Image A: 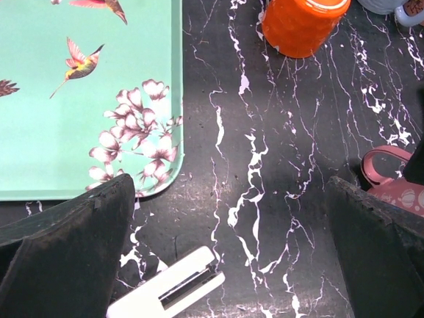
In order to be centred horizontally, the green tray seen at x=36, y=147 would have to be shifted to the right.
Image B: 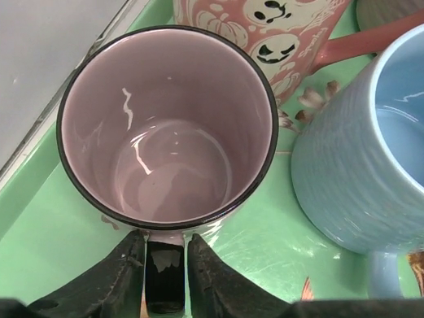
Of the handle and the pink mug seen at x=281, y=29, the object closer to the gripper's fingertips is the pink mug.
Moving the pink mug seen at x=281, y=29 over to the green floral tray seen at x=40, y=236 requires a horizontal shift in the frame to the left.
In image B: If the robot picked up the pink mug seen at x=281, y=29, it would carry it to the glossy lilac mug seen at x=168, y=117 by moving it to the left in the frame.
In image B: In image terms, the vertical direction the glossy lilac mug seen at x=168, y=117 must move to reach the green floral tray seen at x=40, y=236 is down.
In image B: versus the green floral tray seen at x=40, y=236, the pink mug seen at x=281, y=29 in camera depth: closer
